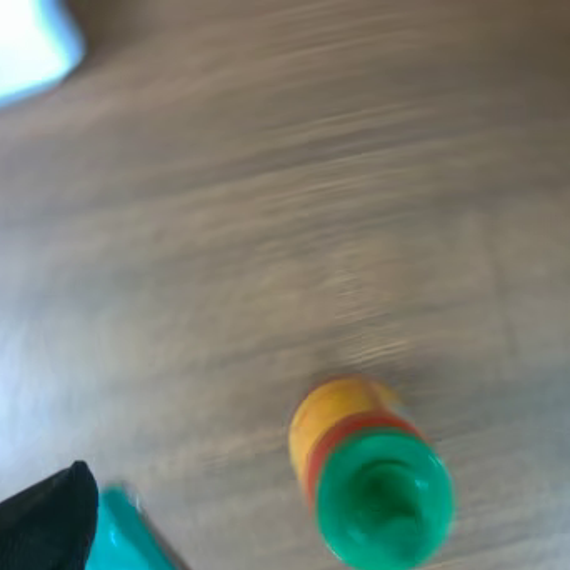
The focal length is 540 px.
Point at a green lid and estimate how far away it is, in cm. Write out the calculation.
Pixel: (385, 499)
Edge pixels: (315, 501), (452, 501)
Size in the image = 452 − 315 = 137 px
Actual size ≈ 4.4 cm
Distance from the camera = focal length × actual size / size in the image = 540 × 4.4 / 137 = 17.3 cm
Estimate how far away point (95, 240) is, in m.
0.301
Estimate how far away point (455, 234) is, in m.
0.322
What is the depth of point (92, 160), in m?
0.305
